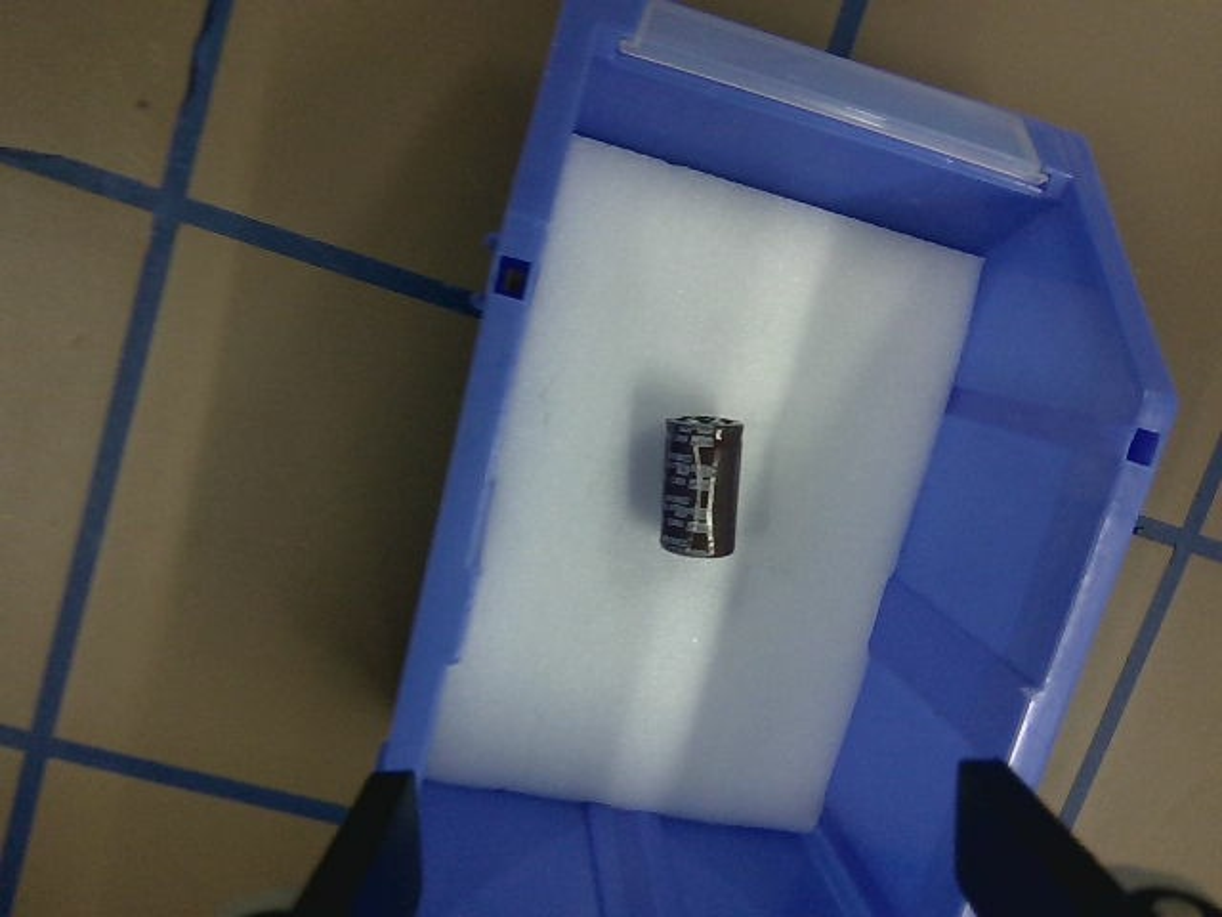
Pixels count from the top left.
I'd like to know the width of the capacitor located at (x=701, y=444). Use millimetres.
about 28 millimetres
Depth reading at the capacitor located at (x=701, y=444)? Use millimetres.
about 339 millimetres
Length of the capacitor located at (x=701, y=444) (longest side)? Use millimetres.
about 55 millimetres
